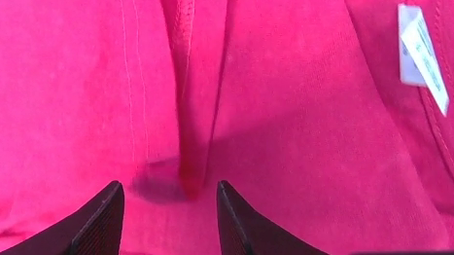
Prompt: I need to line up with the red cloth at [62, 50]. How far sideways? (Unit: mm)
Response: 49 mm left.

Prompt: Am I to the right of the small white label at [419, 67], meaning I should slide left? (yes/no)
Response: No.

Prompt: What's the z-distance of the red cloth from the camera? (Unit: mm)
Response: 175 mm.

